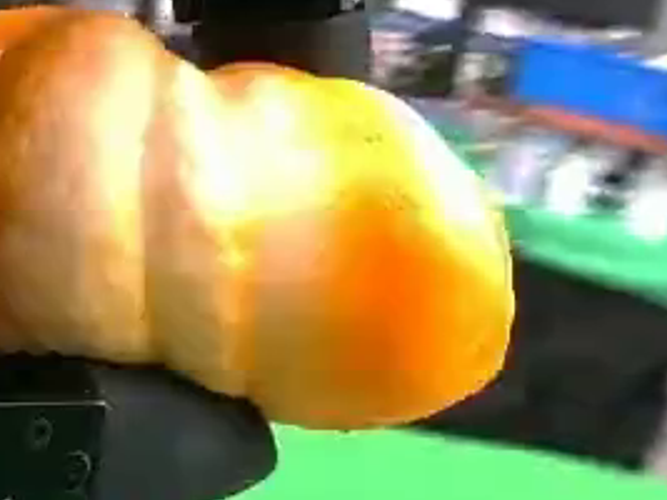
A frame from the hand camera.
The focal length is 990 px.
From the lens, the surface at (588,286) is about 39.5 inches away.
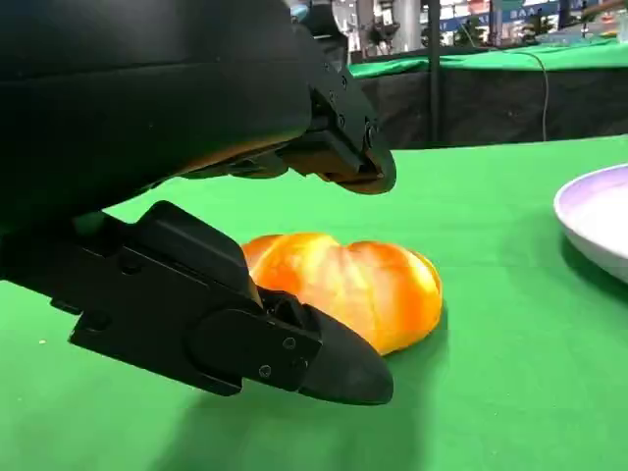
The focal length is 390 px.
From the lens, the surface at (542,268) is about 8.5 inches away.
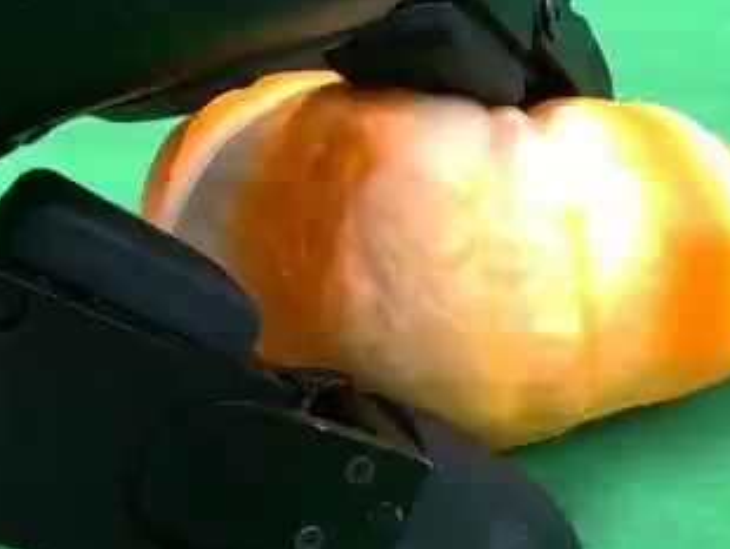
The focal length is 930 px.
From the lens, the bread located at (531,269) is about 4.8 inches away.
